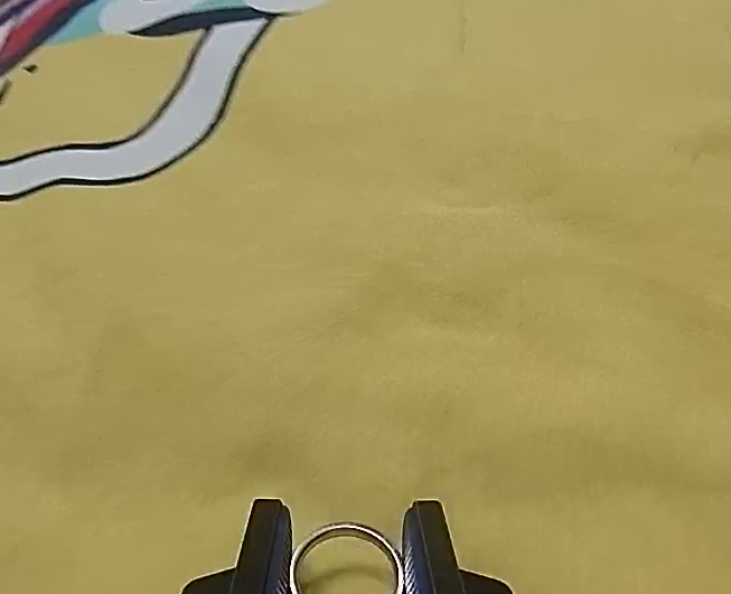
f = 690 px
From where the picture was taken, point (390, 150) is about 8.2 inches away.
Point (677, 121) lies at roughly 7.6 inches from the camera.
Of point (453, 11) and point (692, 253), the lower depth value goes to point (692, 253).
In the depth comparison of point (82, 393) and point (187, 159), the closer one is point (82, 393).
